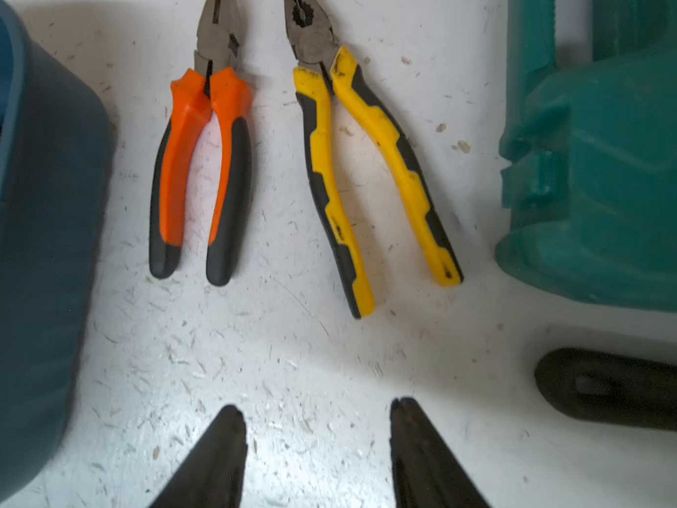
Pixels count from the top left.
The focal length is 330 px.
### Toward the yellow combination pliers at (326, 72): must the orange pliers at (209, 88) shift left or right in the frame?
Right.

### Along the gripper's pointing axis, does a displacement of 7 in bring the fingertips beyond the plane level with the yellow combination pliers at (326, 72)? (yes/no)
Yes.

